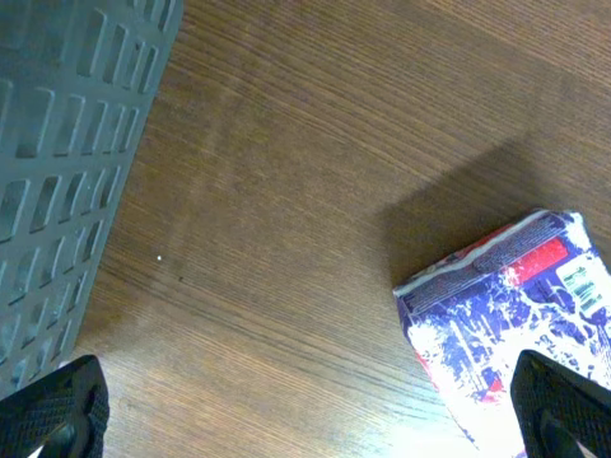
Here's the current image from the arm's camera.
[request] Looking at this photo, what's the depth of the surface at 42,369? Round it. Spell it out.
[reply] Twenty-six centimetres
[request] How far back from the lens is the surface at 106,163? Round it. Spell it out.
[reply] Twenty-four centimetres
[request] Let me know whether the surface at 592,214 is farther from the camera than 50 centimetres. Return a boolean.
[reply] False
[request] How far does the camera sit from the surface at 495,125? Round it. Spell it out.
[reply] Twenty-eight centimetres
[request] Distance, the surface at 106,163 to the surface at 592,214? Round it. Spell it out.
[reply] Thirty-two centimetres
